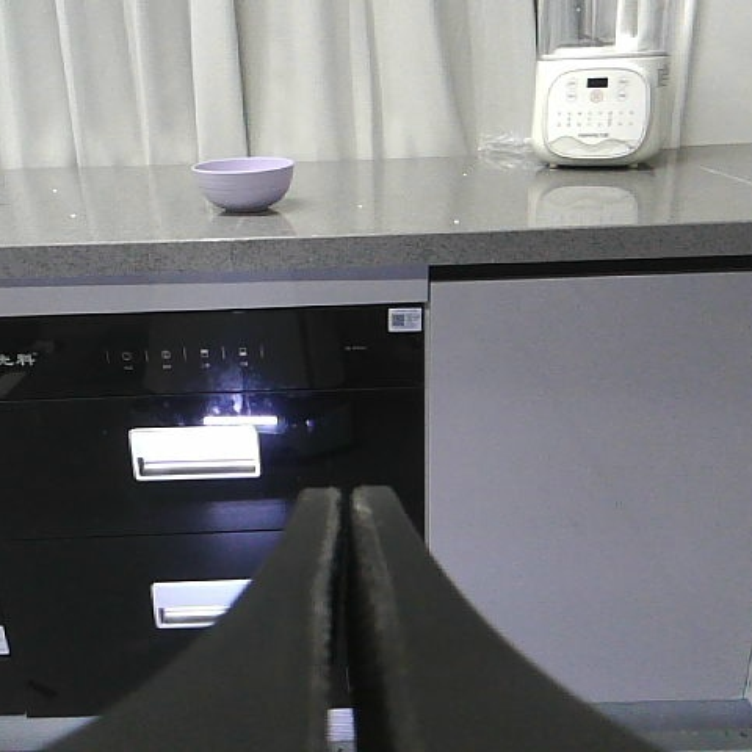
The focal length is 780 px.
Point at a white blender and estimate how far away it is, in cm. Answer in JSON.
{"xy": [602, 94], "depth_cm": 117.6}
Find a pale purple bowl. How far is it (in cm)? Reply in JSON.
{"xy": [243, 184], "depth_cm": 97.0}
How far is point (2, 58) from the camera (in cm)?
142.9
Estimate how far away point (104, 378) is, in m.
0.97
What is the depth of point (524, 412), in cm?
97.5
